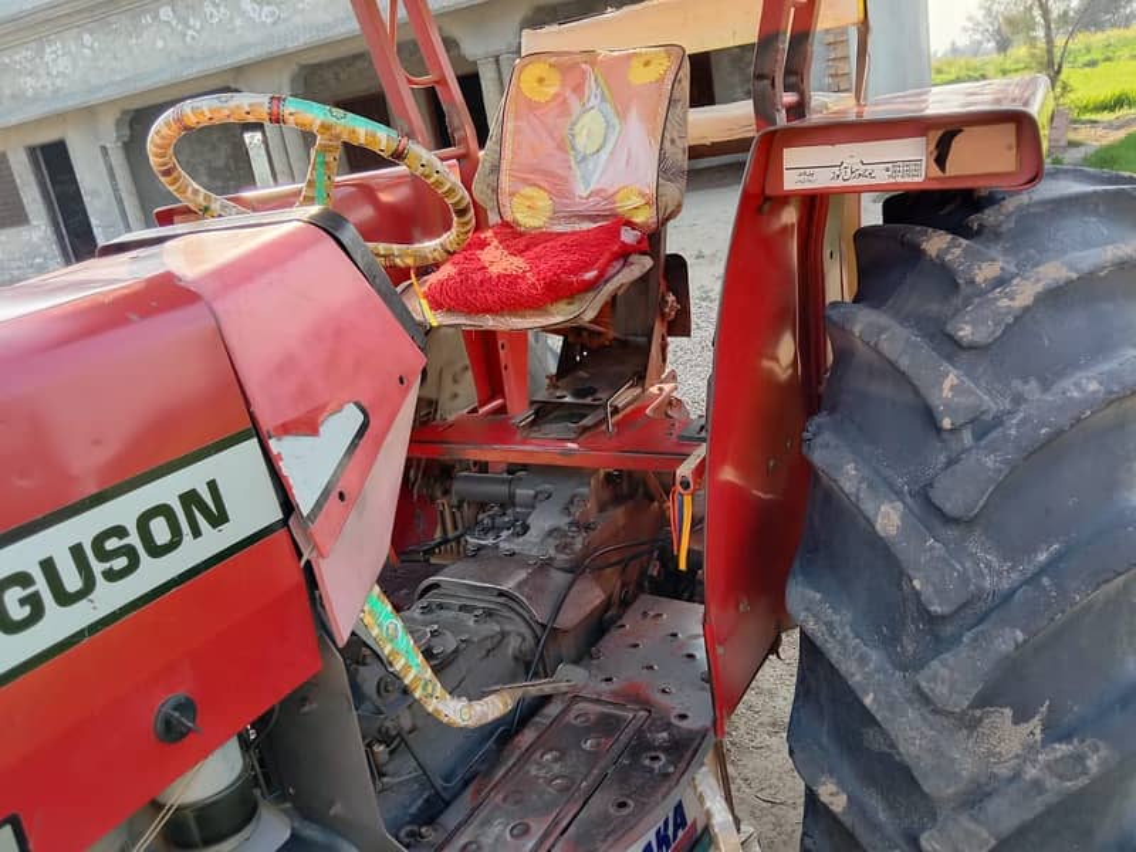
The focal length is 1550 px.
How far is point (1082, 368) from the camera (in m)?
1.82
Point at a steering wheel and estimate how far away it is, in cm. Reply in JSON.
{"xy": [320, 164], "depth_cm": 203.3}
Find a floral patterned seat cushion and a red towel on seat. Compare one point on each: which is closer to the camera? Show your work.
Floral patterned seat cushion: pixel (588, 139), depth ≈ 292.0 cm
Red towel on seat: pixel (530, 267), depth ≈ 263.8 cm
Depths: 263.8 < 292.0
Answer: red towel on seat
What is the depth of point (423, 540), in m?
2.93
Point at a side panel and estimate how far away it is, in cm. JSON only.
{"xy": [753, 442], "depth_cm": 210.2}
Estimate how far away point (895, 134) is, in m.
1.90
